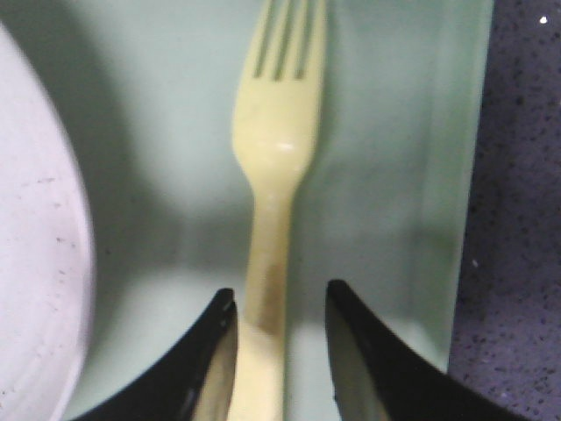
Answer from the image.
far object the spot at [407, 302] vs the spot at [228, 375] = spot at [407, 302]
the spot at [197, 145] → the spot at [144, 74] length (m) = 0.026
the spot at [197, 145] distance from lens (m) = 0.134
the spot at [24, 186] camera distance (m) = 0.126
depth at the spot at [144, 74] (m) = 0.130
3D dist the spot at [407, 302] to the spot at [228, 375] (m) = 0.074
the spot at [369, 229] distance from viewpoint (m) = 0.139
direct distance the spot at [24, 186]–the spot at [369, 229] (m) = 0.105
